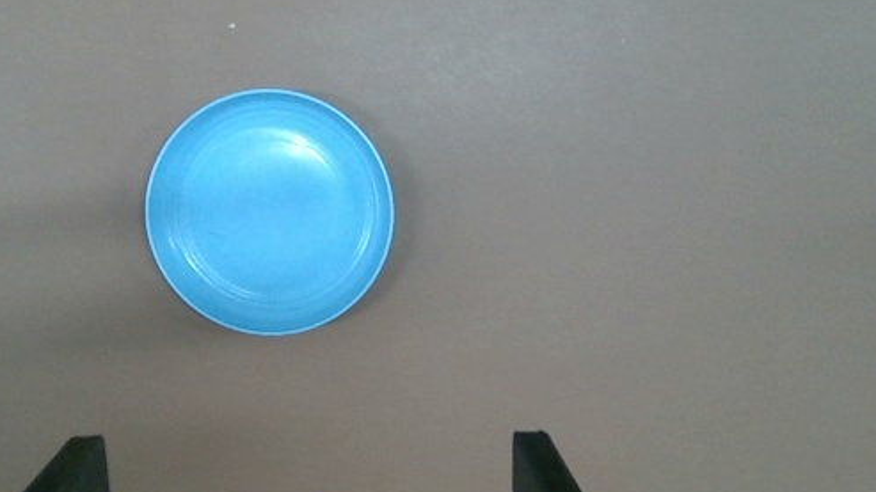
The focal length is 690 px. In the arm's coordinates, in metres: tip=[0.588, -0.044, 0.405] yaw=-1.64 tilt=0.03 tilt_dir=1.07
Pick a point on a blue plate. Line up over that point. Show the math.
Blue plate: pixel (270, 208)
Spot straight below the gripper: (351, 217)
Gap right in the picture ≈ -0.066 m
Gap up in the picture ≈ 0.007 m
Picture right, in the arm's axes = (cos(yaw), sin(yaw)) = (cos(-1.64), sin(-1.64)) = (-0.069, -0.998)
Picture up, in the arm's axes = (-sin(yaw), cos(yaw)) = (0.998, -0.069)
Move = gap right · picture right + gap up · picture up = -0.066 · (-0.069, -0.998) + 0.007 · (0.998, -0.069) = (0.012, 0.065) m
Target = tip + move = (0.588, -0.044) + (0.012, 0.065) = (0.600, 0.021) m
Distance to move = √(0.012² + 0.065²) = 0.066 m
Lined up already (within 0.02 m)? 0.066 ≥ 0.02, so no
